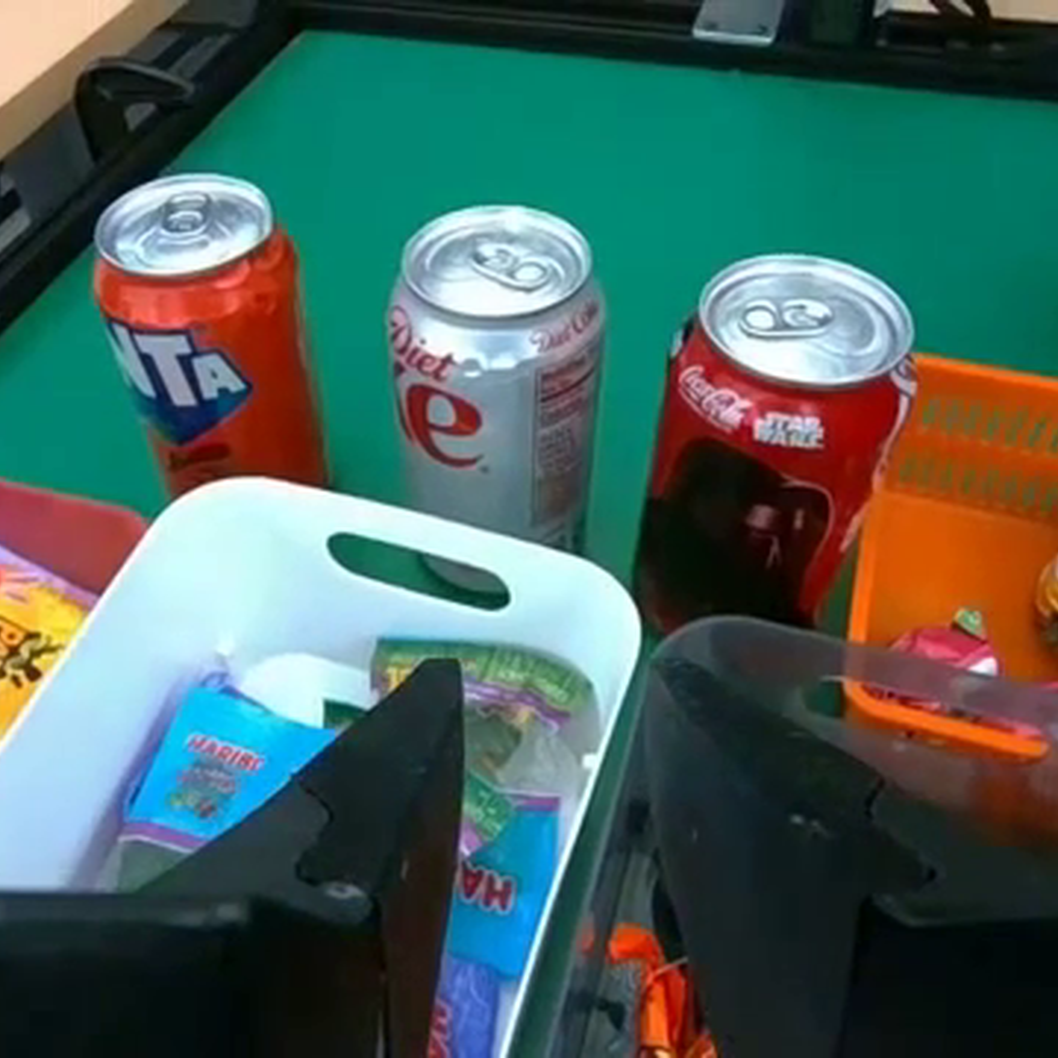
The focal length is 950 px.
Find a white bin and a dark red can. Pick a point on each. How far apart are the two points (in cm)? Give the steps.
White bin: at (230, 589), depth: about 29.6 cm
Dark red can: at (792, 383), depth: about 23.6 cm
Difference across the image: about 16.2 cm
Depth difference = 29.6 - 23.6 = 6.0 cm
Total distance = sqrt(difference across the image^2 + depth difference^2) = sqrt(16.2^2 + 6.0^2) = 17.3 cm
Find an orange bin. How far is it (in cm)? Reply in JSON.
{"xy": [1021, 442], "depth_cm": 33.7}
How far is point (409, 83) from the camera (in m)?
0.611
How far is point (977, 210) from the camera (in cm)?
49.1
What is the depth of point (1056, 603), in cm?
30.7
